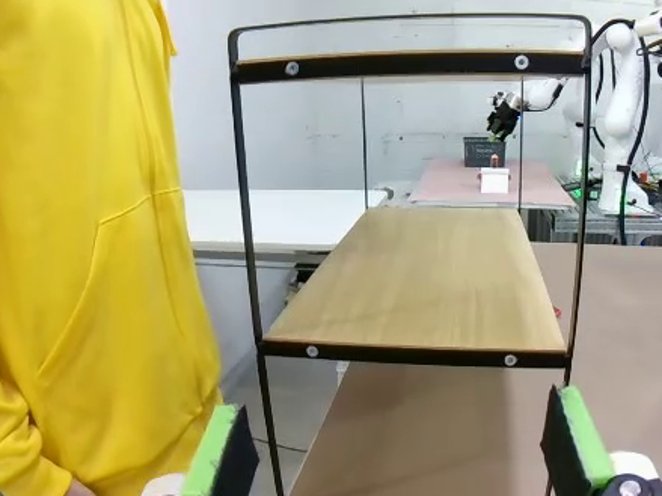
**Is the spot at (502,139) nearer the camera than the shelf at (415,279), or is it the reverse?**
That's the shelf at (415,279).

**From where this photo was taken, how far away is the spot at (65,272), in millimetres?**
461 mm, roughly.

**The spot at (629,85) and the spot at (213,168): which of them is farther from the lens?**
Looks like the spot at (213,168).

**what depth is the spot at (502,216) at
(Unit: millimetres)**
It's 638 mm away.

